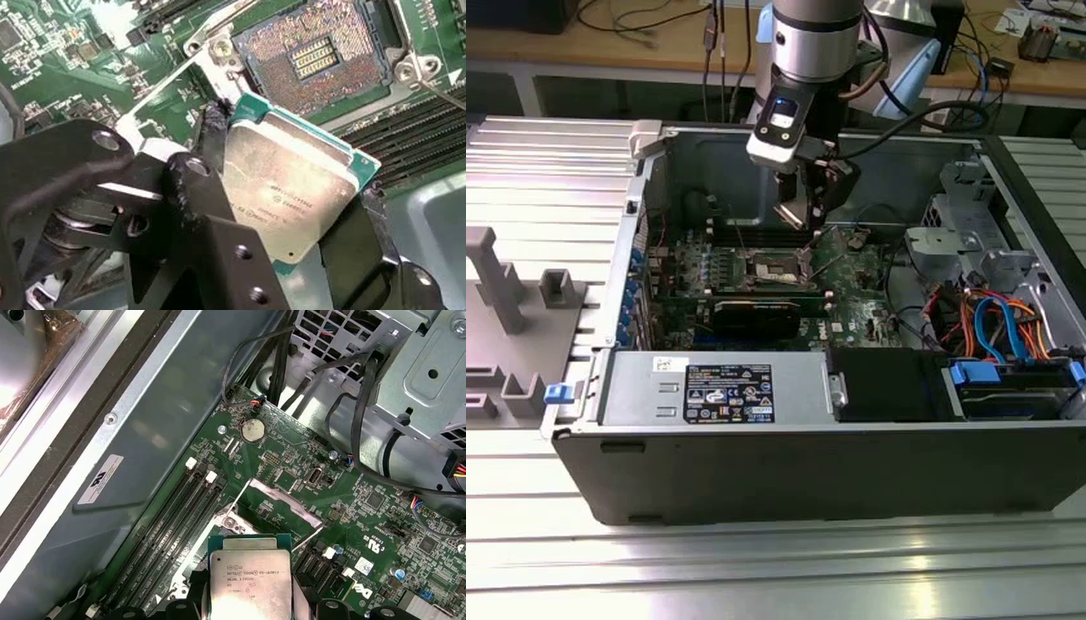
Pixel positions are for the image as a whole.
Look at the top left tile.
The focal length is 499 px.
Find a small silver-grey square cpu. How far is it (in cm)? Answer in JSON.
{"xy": [293, 183], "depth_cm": 14.3}
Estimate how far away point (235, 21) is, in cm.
21.7
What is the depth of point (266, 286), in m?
0.084
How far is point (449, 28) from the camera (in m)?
0.219
